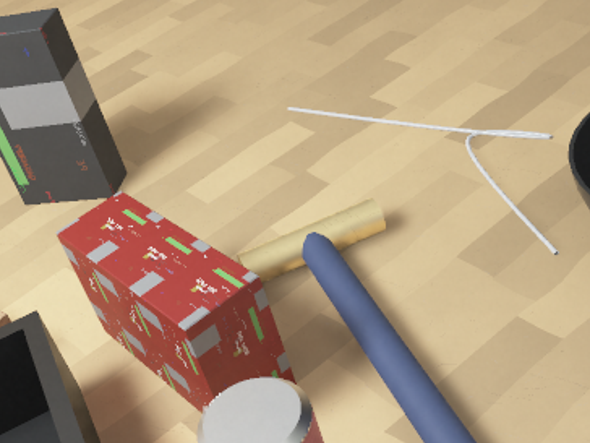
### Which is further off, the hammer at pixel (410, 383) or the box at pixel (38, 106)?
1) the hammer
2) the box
2

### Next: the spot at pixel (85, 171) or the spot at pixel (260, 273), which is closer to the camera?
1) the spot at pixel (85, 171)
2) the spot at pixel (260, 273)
2

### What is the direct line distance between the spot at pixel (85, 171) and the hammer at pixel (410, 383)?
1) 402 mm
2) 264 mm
1

